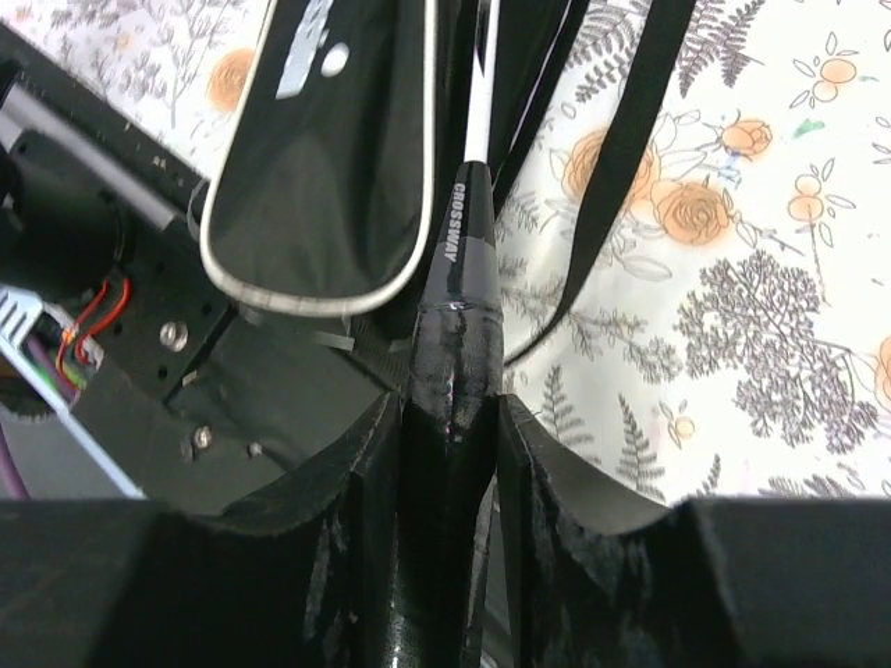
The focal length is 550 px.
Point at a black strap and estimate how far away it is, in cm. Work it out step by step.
Location: (634, 167)
Edges: (589, 179), (627, 194)
Size in pixels = sqrt((627 - 589)**2 + (194 - 179)**2) = 41 px
Actual size ~ 1.8 cm
Distance = focal length * actual size / size in pixels = 550 * 1.8 / 41 = 24.1 cm
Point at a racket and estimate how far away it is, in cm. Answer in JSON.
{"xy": [467, 237], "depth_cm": 14.4}
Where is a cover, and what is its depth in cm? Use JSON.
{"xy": [327, 167], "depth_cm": 19.2}
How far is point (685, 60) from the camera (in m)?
0.242
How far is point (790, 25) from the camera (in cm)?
23.2
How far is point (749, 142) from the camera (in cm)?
22.9
